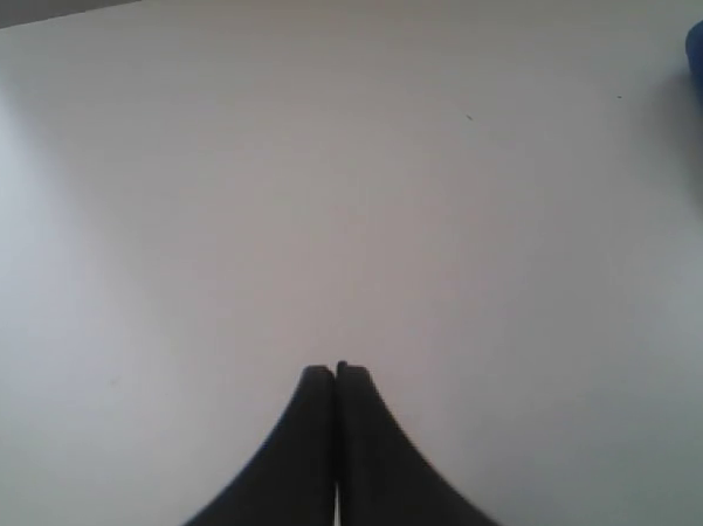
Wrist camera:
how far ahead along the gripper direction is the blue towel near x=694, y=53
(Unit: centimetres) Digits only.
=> 29.7
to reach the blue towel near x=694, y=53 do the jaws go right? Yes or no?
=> yes
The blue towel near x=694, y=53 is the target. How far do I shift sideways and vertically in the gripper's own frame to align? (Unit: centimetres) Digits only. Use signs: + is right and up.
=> (23.6, 6.2)
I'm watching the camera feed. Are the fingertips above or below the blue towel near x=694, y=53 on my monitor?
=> below
